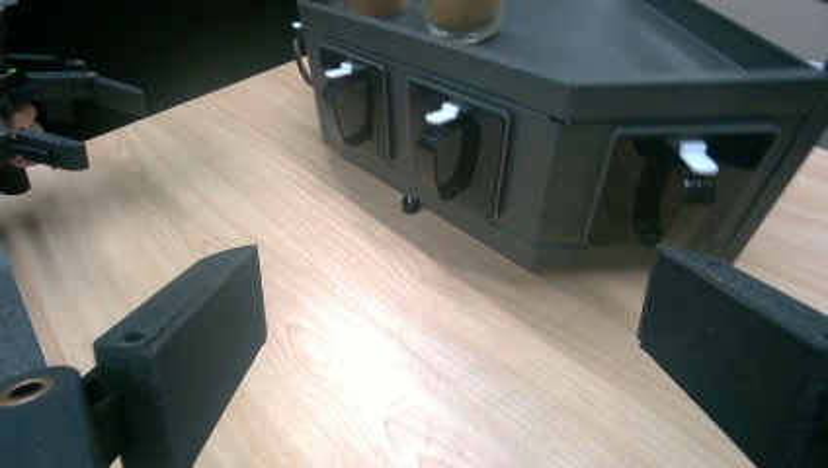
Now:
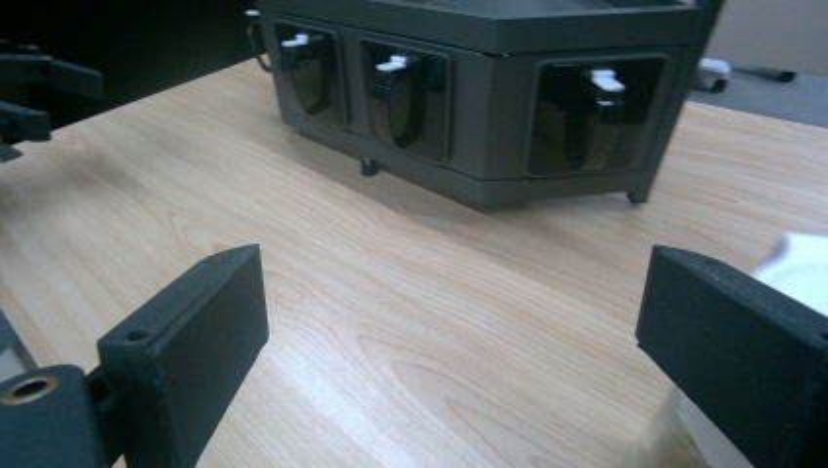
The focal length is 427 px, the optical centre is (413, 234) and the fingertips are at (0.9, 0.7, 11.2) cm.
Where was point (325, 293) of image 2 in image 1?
[354, 359]
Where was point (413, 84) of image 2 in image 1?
[464, 135]
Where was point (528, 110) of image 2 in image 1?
[596, 181]
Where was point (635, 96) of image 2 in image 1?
[731, 173]
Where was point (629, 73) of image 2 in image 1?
[726, 146]
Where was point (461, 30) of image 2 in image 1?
[526, 88]
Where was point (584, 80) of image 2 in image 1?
[668, 154]
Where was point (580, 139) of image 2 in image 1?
[654, 208]
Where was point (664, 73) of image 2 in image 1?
[771, 148]
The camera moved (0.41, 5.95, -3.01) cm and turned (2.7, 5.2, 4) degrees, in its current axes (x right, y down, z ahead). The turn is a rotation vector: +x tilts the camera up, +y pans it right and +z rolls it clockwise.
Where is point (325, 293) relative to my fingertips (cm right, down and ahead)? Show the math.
In image 1: (354, 359)
Lens distortion: small
With the camera's turn undone = (354, 359) rotated by (-2.7, -5.2, -4) degrees = (323, 389)
Disparity in y = 389 - 293 = 96 px
Pixels from centre = 389 - 234 = 155 px
Depth = (focal length * move down - pixels from centre * move ahead) / disparity = (427 * 5.95 - 155 * (-3.01)) / 96 = (2540.65 - (-466.55)) / 96 = 3007.2 / 96 = 31.3 cm
Right of the camera = (x - centre x) * depth / focal length = (325 - 413) * 31.3 / 427 = -6.5 cm
Down from the camera = (y - centre y) * depth / focal length = (293 - 234) * 31.3 / 427 = 4.3 cm
Offset = (right, down, depth) - fingertips = (-6.5, 4.3, 31.3) - (0.9, 0.7, 11.2) = (-7.4, 3.6, 20.1) cm
Between the fingers? no
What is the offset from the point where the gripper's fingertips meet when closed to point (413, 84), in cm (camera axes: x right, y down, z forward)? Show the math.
In image 1: (464, 135)
Lens distortion: small
With the camera's turn undone = (464, 135) rotated by (-2.7, -5.2, -4) degrees = (419, 155)
Disparity in y = 155 - 84 = 71 px
Pixels from centre = 155 - 234 = -79 px
Depth = (focal length * move down - pixels from centre * move ahead) / disparity = (427 * 5.95 - (-79) * (-3.01)) / 71 = (2540.65 - 237.79) / 71 = 2302.86 / 71 = 32.4 cm
Right of the camera = (x - centre x) * depth / focal length = (413 - 413) * 32.4 / 427 = 0.0 cm
Down from the camera = (y - centre y) * depth / focal length = (84 - 234) * 32.4 / 427 = -11.4 cm
Offset = (right, down, depth) - fingertips = (0.0, -11.4, 32.4) - (0.9, 0.7, 11.2) = (-0.9, -12.1, 21.2) cm
Between the fingers? no
